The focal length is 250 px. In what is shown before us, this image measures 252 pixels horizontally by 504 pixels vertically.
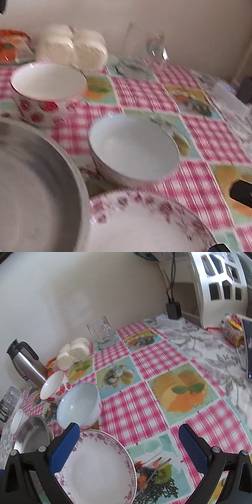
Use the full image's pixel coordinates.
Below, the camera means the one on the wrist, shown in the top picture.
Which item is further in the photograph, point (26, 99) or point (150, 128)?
point (150, 128)

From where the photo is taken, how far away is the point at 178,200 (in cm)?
31.6

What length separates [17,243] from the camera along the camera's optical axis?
0.183 meters

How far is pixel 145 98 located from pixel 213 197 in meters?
0.237

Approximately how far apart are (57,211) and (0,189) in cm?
6.5

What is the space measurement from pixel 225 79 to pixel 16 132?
2.414 feet

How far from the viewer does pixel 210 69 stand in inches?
30.39

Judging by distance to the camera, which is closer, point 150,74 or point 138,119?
point 138,119

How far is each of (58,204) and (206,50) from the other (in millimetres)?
677

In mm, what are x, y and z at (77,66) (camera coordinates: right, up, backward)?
(-98, 126, -505)

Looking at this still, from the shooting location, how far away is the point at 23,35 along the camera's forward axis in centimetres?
52.9

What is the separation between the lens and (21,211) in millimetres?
209

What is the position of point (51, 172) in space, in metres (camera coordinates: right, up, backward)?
(-0.075, -0.046, -0.240)

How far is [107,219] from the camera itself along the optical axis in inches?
9.91

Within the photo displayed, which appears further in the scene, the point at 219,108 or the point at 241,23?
the point at 241,23

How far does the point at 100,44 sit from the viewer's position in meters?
0.499

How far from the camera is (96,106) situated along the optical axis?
43.1 cm
